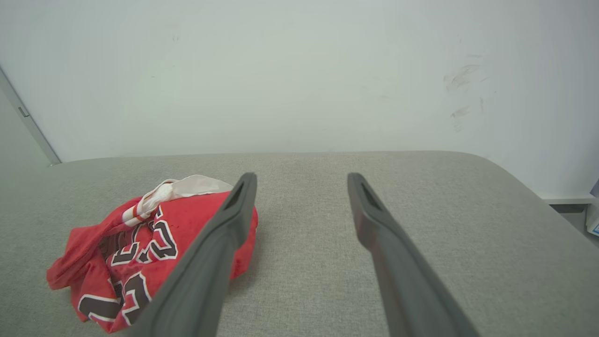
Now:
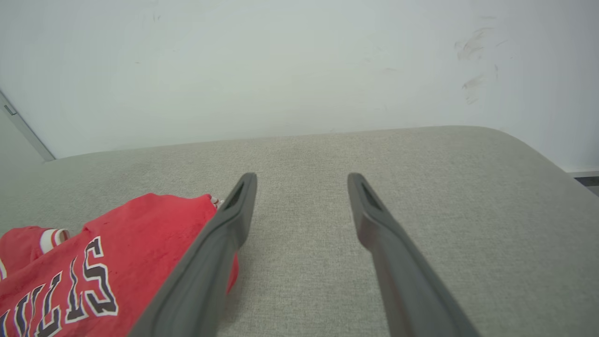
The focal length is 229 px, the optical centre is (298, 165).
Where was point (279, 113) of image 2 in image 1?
[282, 130]
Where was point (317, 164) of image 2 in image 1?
[317, 179]
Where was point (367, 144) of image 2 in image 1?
[362, 164]
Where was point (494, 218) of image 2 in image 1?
[470, 232]
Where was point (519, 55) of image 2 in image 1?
[502, 90]
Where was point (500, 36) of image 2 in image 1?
[485, 73]
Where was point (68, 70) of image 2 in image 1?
[85, 79]
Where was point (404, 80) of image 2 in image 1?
[398, 107]
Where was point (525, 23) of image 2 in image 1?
[507, 62]
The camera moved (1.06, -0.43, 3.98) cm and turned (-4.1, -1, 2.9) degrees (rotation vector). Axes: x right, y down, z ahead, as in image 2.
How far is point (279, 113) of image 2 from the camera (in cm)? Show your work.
Same point in image 1: (282, 130)
Lens distortion: small
With the camera's turn undone = (282, 130) rotated by (4.1, 1, -2.9) degrees = (284, 114)
Disparity in x = 284 - 279 = 5 px, too small to triangulate
Depth by eye ≈ 64.3 cm
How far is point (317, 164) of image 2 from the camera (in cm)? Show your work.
Same point in image 1: (317, 179)
Lens distortion: small
With the camera's turn undone = (317, 179) rotated by (4.1, 1, -2.9) degrees = (321, 162)
Disparity in x = 321 - 317 = 4 px, too small to triangulate
Depth by eye ≈ 35.9 cm
